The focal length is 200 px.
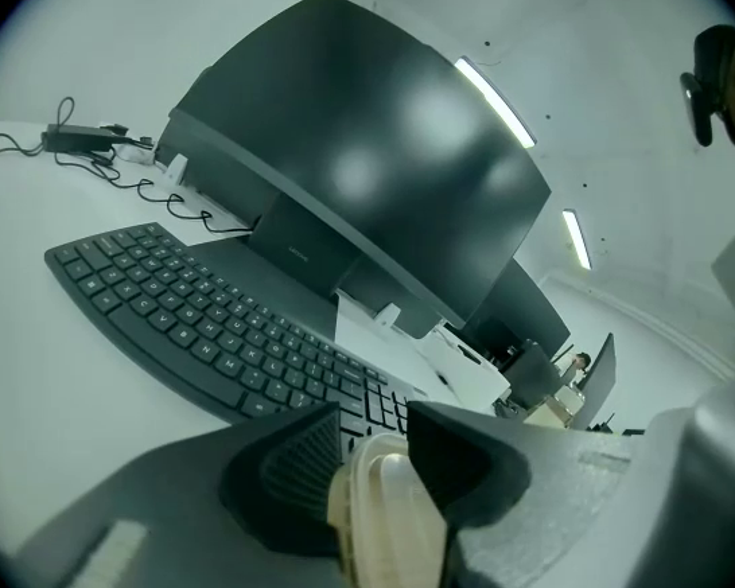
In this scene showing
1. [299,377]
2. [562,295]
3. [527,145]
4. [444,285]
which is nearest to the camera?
[299,377]

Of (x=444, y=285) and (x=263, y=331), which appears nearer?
(x=263, y=331)

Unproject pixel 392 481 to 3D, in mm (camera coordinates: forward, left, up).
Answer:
(81, -12, -96)

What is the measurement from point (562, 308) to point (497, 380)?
12.421 ft

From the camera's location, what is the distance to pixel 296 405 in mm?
129

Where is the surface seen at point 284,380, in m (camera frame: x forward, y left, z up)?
(0.139, 0.062, -0.064)

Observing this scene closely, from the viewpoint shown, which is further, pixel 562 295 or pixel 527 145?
pixel 562 295

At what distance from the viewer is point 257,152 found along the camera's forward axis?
0.635ft

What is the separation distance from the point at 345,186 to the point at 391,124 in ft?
0.33

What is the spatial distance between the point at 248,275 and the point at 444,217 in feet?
0.86

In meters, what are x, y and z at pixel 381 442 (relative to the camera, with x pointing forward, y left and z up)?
(0.105, -0.008, -0.089)

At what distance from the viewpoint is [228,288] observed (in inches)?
6.80

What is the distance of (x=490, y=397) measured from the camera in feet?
1.21

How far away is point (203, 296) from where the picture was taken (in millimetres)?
144

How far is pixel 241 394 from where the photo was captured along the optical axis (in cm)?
10.8

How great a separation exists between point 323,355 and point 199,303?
0.12 meters

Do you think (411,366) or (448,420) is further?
(411,366)

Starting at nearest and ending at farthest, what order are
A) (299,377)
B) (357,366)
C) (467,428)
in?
(467,428), (299,377), (357,366)

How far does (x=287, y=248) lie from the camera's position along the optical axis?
0.31 meters

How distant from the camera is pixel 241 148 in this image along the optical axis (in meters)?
0.19

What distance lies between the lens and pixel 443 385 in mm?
401

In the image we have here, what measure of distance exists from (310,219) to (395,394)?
0.895 ft

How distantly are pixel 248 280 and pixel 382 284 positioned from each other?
0.27 metres
